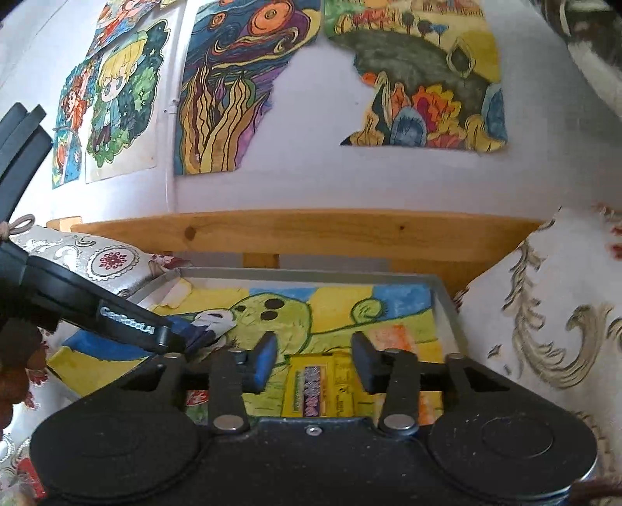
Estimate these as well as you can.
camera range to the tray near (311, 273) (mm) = 346
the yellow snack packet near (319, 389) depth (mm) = 188
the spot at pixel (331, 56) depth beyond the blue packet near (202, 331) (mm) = 75
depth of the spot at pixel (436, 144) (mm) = 340
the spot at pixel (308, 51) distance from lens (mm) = 347
